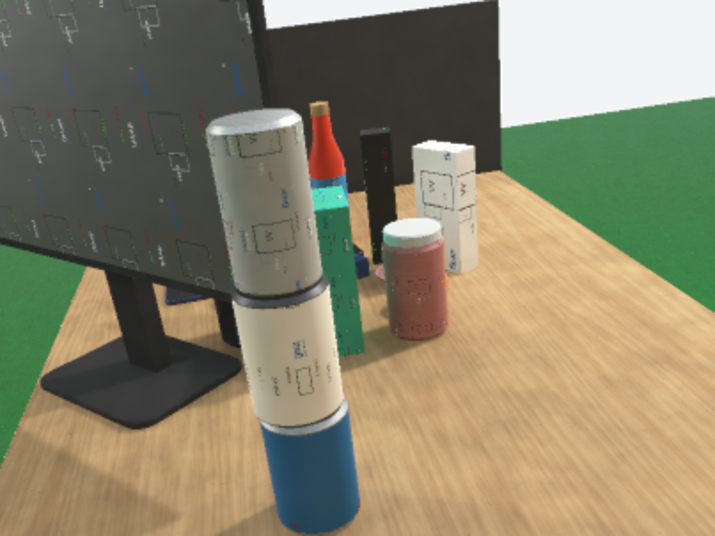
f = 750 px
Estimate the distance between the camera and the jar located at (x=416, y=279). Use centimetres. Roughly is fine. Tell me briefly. 91 centimetres.
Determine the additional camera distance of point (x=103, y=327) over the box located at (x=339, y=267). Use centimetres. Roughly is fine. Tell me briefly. by 20 centimetres
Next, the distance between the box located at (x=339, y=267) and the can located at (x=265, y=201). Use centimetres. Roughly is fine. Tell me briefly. Looks like 37 centimetres.
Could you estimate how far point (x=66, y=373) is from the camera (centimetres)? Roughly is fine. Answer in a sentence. The depth is 94 centimetres.
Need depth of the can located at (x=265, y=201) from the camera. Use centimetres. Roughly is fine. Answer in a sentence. The can located at (x=265, y=201) sits about 52 centimetres away.
